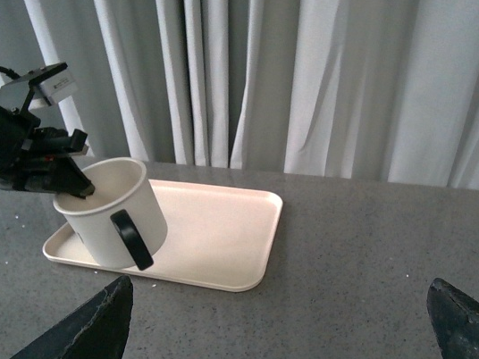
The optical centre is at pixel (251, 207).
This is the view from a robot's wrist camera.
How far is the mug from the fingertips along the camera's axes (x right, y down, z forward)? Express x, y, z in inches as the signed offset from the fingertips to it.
(-5.5, -0.7, 9.4)
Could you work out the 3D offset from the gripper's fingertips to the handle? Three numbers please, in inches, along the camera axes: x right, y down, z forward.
(-4.8, 0.3, 9.5)
